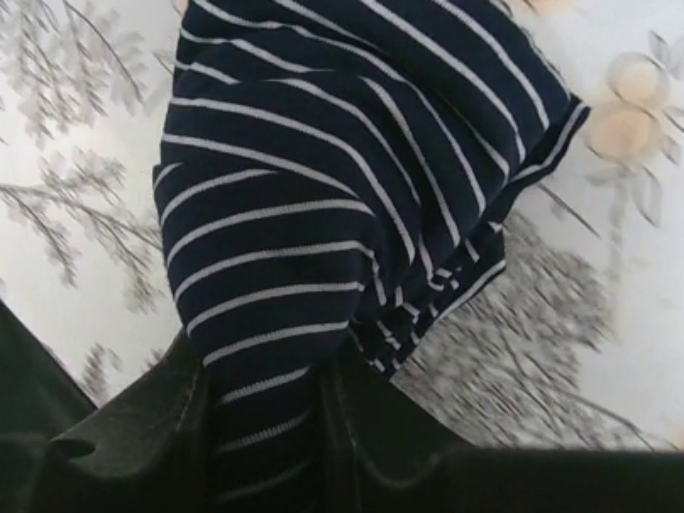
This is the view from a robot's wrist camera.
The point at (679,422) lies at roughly 5 in from the camera.
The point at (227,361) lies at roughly 4 in from the camera.
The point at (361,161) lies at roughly 4 in from the camera.
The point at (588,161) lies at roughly 5 in from the camera.
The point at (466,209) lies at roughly 5 in from the camera.
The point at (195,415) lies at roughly 4 in from the camera.
